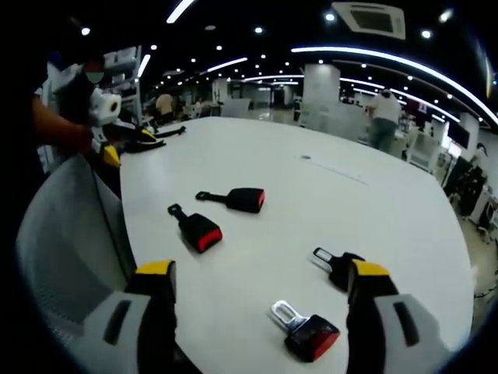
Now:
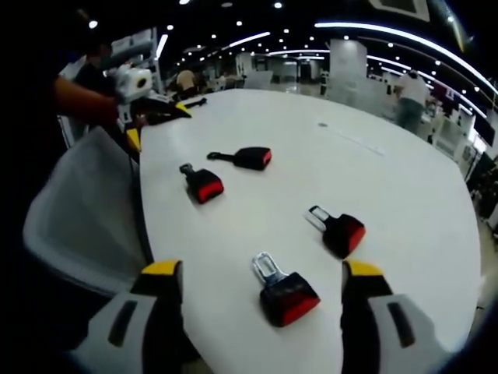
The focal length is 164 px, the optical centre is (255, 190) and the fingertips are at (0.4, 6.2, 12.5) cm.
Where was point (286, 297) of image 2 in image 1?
[313, 339]
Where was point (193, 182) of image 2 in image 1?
[188, 230]
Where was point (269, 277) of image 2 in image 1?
[290, 323]
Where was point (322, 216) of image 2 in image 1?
[326, 257]
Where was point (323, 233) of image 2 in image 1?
[329, 273]
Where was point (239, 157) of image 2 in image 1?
[231, 198]
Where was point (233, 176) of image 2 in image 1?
[227, 220]
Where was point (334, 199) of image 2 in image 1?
[332, 237]
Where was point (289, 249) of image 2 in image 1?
[301, 293]
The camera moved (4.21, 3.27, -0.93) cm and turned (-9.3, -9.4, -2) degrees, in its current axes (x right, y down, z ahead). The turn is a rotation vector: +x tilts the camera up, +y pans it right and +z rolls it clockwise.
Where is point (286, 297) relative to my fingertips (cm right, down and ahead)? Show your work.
In image 1: (313, 339)
Lens distortion: too large to triangulate
Estimated depth ≈ 12.5 cm
Right of the camera ≈ 2.8 cm
Down from the camera ≈ 9.8 cm
From the fingertips = (right, down, depth) − fingertips = (2.8, 9.8, 12.5) − (0.4, 6.2, 12.5) = (2.4, 3.6, 0.0) cm
Would closing now pinch that exact spot? no
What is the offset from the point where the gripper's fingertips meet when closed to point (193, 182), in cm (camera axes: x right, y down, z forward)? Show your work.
In image 1: (188, 230)
Lens distortion: small
Without the rotation = (188, 230) rotated by (9.3, 9.4, 2) degrees = (218, 200)
Parallax in x = 218 − 193 = 25 px
Pixels from centre = 218 − 255 = -37 px
Depth = (focal length × move right − pixels from centre × move ahead) / parallax = (164 × 4.21 − (-37) × (-0.93)) / 25 = (690.44 − 34.41) / 25 = 656.03 / 25 = 26.2 cm
Right of the camera ≈ -10.4 cm
Down from the camera ≈ -1.3 cm
From the fingertips = (right, down, depth) − fingertips = (-10.4, -1.3, 26.2) − (0.4, 6.2, 12.5) = (-10.8, -7.5, 13.7) cm
Would closing now pinch that exact spot? no
